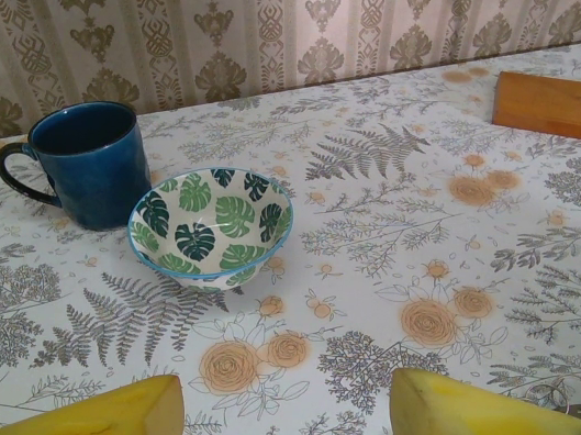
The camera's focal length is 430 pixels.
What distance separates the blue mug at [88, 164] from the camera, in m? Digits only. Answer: 0.333
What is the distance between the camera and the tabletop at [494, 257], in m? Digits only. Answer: 0.361
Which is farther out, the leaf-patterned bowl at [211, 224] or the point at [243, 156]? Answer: point at [243, 156]
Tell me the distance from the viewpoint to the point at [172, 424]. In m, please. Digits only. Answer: 0.085
